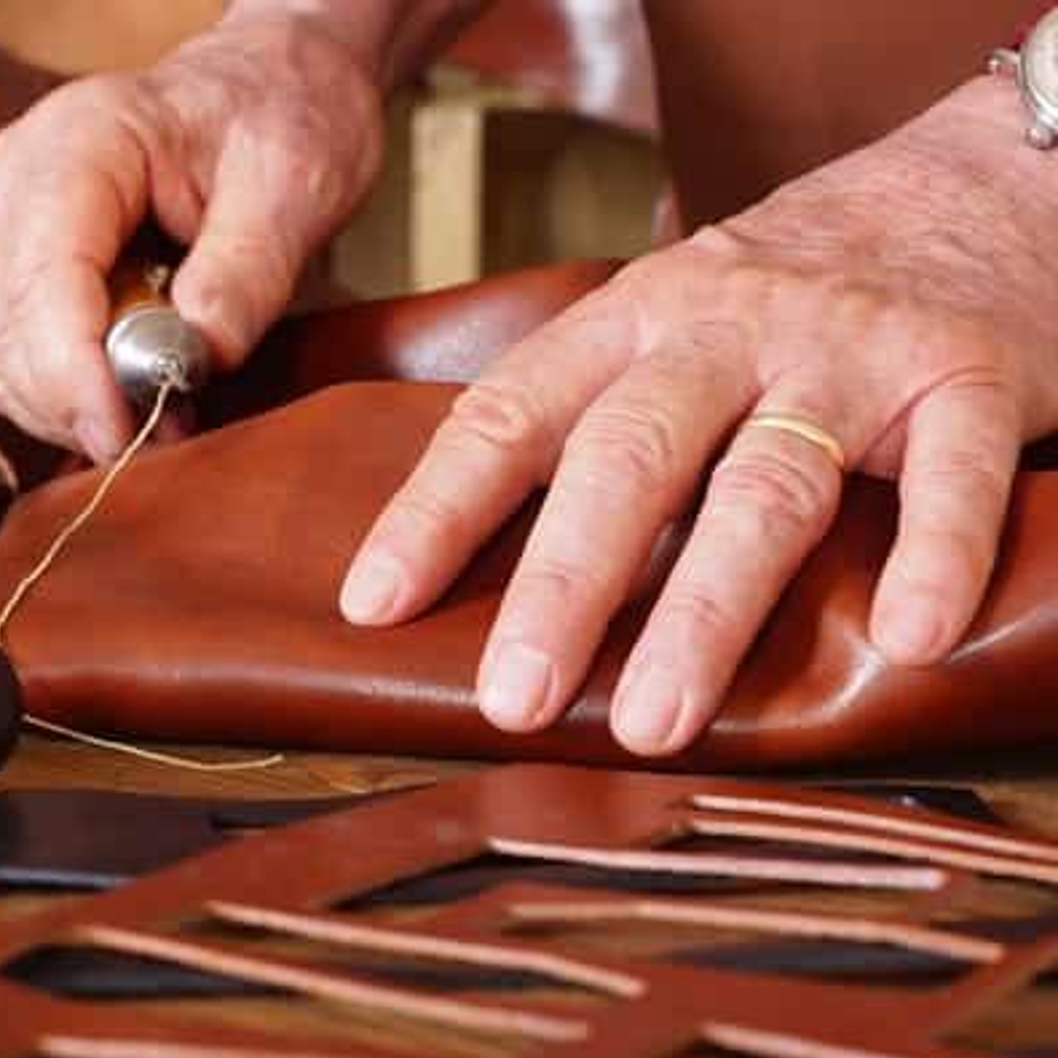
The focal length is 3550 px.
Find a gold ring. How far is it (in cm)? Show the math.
Pixel: (802, 432)
Opposite edges: (751, 416), (845, 451)
Span in pixels = √((845 − 751)² + (451 − 416)²) = 100 px
Actual span ≈ 2.1 cm
Distance = focal length × actual span / span in pixels = 3550 × 2.1 / 100 = 74.5 cm
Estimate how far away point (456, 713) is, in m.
0.744
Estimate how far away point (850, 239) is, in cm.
81.3
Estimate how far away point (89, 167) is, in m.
0.915
